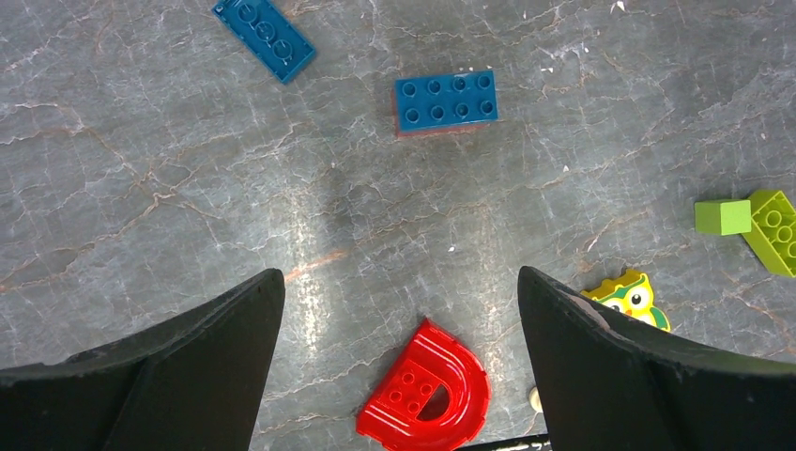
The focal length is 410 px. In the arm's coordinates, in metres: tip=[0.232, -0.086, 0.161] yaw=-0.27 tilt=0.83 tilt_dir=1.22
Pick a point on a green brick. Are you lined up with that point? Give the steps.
Green brick: pixel (722, 215)
Going straight down, the gripper lands at: (382, 241)
Gap right in the image ≈ 0.252 m
Gap up in the image ≈ 0.018 m
Image right, in the arm's axes = (cos(yaw), sin(yaw)) = (cos(-0.27), sin(-0.27)) = (0.964, -0.267)
Image up, in the arm's axes = (-sin(yaw), cos(yaw)) = (0.267, 0.964)
Move = gap right × image right + gap up × image up = 0.252 × (0.964, -0.267) + 0.018 × (0.267, 0.964) = (0.248, -0.050) m
Goal = tip + move = (0.232, -0.086) + (0.248, -0.050) = (0.480, -0.136) m
Distance to move = √(0.248² + (-0.050)²) = 0.253 m
Lined up (within 0.02 m)? 0.253 ≥ 0.02, so no
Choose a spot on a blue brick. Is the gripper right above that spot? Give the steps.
Blue brick: pixel (443, 102)
Going straight down, the gripper lands at: (382, 241)
Gap right in the image ≈ 0.038 m
Gap up in the image ≈ 0.091 m
Image right, in the arm's axes = (cos(yaw), sin(yaw)) = (cos(-0.27), sin(-0.27)) = (0.964, -0.267)
Image up, in the arm's axes = (-sin(yaw), cos(yaw)) = (0.267, 0.964)
Move = gap right × image right + gap up × image up = 0.038 × (0.964, -0.267) + 0.091 × (0.267, 0.964) = (0.061, 0.078) m
Goal = tip + move = (0.232, -0.086) + (0.061, 0.078) = (0.293, -0.008) m
Distance to move = √(0.061² + 0.078²) = 0.099 m
Lined up (within 0.02 m)? 0.099 ≥ 0.02, so no
